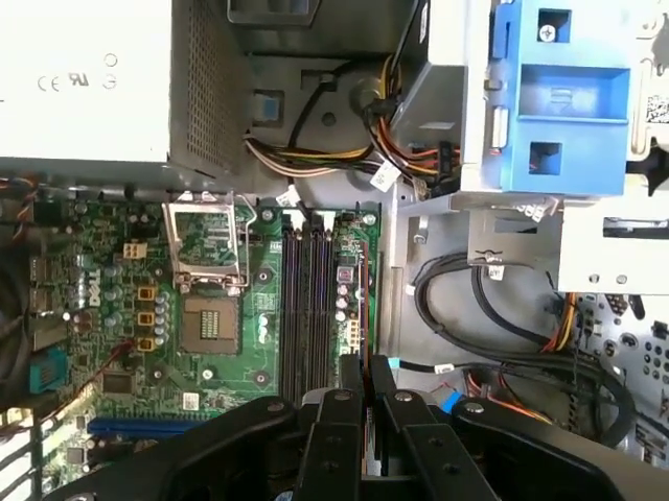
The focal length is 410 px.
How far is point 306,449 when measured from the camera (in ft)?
0.29

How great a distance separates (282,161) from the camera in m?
0.28

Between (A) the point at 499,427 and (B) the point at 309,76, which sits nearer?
(A) the point at 499,427

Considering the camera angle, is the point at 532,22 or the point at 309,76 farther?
the point at 309,76

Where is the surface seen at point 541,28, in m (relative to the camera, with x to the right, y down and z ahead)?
(0.069, -0.076, 0.137)

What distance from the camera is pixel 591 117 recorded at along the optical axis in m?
0.14

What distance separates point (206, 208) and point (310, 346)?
0.12 meters

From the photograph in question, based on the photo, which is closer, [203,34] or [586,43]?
[586,43]

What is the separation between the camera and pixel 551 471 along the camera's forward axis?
88 millimetres

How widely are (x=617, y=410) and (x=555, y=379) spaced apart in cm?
3.7

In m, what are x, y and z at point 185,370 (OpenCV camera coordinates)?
(-0.108, 0.083, 0.297)

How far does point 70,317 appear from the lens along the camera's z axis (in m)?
0.29

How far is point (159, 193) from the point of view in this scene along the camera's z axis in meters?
0.30

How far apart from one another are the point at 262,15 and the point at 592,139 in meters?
0.12

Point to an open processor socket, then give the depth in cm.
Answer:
(210, 318), 29.4 cm

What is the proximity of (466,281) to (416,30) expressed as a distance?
0.19 m

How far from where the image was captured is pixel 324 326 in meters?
0.29

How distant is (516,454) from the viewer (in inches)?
3.75
